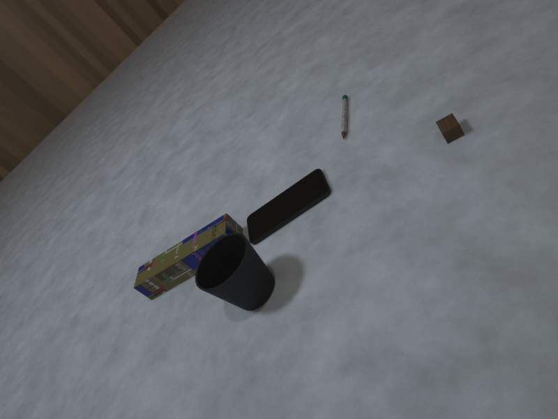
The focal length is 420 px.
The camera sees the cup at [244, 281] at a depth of 20.6 inches.
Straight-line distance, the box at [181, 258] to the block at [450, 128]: 17.2 inches.
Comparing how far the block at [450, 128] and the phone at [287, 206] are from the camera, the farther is the phone.
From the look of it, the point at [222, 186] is 33.6 inches from the camera.
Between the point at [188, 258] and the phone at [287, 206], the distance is 7.1 inches.
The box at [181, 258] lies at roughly 26.7 inches from the camera.
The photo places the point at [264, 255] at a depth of 24.7 inches.
